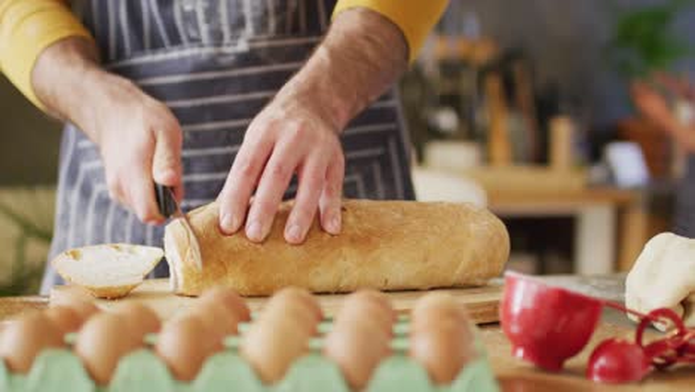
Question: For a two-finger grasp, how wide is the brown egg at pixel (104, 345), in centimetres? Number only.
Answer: 4.0

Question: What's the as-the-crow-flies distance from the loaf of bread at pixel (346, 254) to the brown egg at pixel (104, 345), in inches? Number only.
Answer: 17.4

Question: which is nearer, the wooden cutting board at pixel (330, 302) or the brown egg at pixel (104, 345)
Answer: brown egg

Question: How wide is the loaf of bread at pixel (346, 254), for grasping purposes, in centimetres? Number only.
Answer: 8.3

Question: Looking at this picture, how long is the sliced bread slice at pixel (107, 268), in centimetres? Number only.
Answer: 9.5

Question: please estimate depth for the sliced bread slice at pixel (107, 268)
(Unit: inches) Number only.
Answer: 57.1

